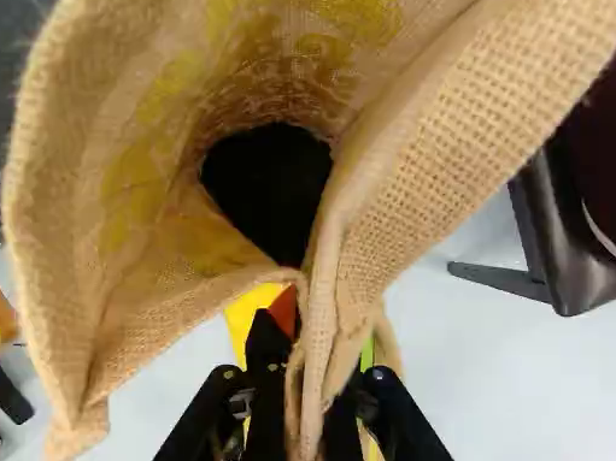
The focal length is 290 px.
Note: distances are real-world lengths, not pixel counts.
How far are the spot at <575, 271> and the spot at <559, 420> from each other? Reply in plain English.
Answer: Roughly 81.1 cm in a straight line.
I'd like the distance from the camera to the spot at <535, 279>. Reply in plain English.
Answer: 56.0 cm, roughly.
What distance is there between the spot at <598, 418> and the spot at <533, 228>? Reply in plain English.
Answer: Just about 95.8 cm.
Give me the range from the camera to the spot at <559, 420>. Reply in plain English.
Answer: That's 92.1 cm.
